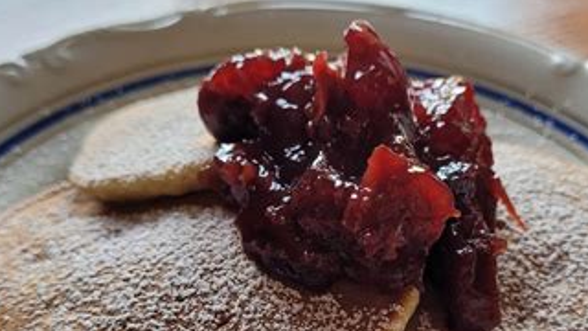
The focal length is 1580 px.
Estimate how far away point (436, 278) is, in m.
0.429
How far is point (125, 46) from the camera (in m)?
0.559
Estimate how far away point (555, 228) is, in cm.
46.3
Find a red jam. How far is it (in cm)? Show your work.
Pixel: (357, 173)
Endpoints: (210, 74), (493, 265)
Size in the image = √((493 − 210)² + (265 − 74)²) = 341 px
Physical size ≈ 9.4 cm
Depth = focal length × physical size / size in the image = 1580 × 9.4 / 341 = 43.6 cm
